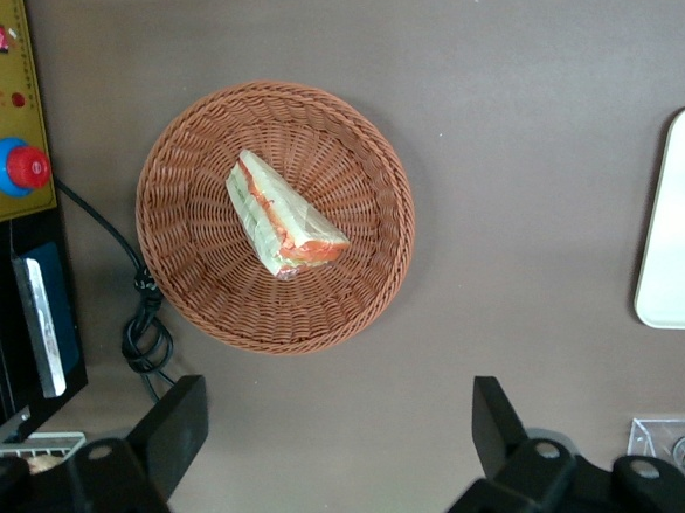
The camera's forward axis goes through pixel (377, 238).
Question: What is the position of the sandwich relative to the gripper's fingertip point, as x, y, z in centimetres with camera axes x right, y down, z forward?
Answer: (-7.3, -7.3, 25.4)

